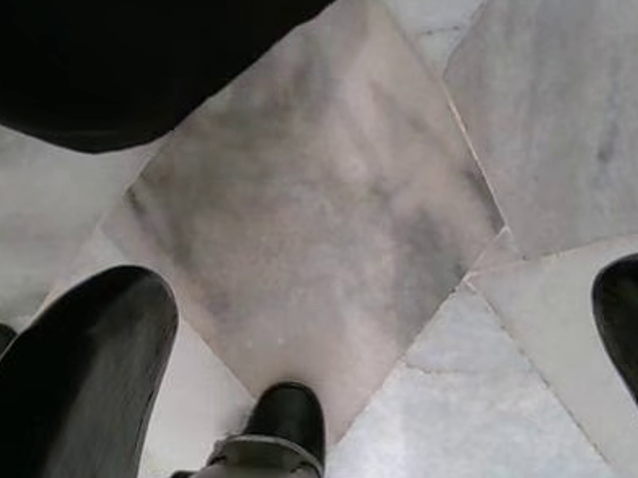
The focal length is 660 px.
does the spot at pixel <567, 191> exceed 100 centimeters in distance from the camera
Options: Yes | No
No

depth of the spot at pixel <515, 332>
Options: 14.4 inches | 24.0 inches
24.0 inches

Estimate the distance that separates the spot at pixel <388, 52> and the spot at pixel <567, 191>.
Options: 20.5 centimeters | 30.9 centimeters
20.5 centimeters

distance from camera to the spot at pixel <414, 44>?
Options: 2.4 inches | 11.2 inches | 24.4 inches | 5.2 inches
24.4 inches

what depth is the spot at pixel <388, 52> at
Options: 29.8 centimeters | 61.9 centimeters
61.9 centimeters

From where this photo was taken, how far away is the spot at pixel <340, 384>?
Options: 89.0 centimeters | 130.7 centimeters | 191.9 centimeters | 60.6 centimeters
60.6 centimeters

